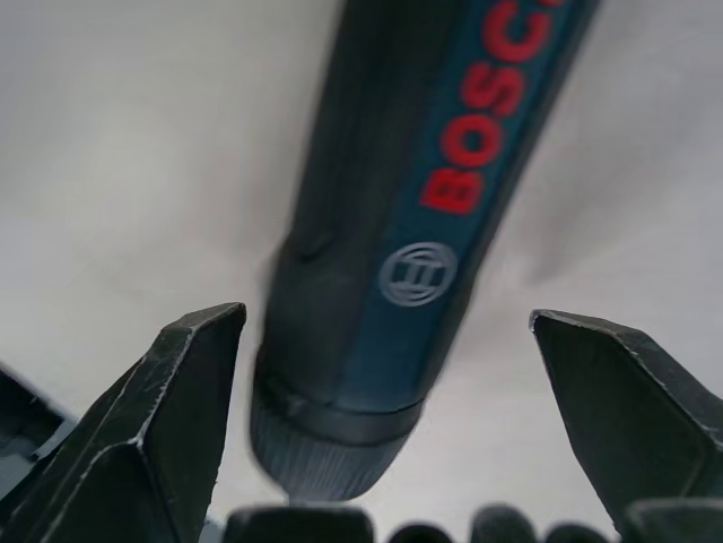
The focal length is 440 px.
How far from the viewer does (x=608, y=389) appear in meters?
0.076

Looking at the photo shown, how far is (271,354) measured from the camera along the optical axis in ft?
0.284

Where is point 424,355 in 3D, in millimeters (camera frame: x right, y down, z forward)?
(11, 16, 80)

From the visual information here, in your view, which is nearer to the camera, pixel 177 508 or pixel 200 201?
pixel 177 508

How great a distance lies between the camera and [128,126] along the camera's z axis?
0.313 feet

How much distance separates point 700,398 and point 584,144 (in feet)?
0.162

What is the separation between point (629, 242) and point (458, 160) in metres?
0.057

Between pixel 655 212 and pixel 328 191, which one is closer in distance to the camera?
pixel 328 191

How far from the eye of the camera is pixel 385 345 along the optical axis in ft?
0.251

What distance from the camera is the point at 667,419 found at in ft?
0.207

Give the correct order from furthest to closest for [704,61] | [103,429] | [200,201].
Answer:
1. [200,201]
2. [704,61]
3. [103,429]

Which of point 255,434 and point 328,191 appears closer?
point 328,191

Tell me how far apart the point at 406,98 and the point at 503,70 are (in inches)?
0.56

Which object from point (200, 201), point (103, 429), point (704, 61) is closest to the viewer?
point (103, 429)

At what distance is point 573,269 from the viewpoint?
10.1 cm

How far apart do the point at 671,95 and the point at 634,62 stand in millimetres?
10

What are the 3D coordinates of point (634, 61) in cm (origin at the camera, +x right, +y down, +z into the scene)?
(4.8, -3.7, 7.9)

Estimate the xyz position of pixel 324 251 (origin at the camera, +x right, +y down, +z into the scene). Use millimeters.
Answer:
(-6, -3, 72)

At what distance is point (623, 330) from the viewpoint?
7.6cm

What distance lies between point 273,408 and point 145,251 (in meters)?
0.055

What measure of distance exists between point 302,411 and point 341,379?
1.1 centimetres

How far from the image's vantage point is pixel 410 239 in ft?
0.220

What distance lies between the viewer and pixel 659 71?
3.14 inches
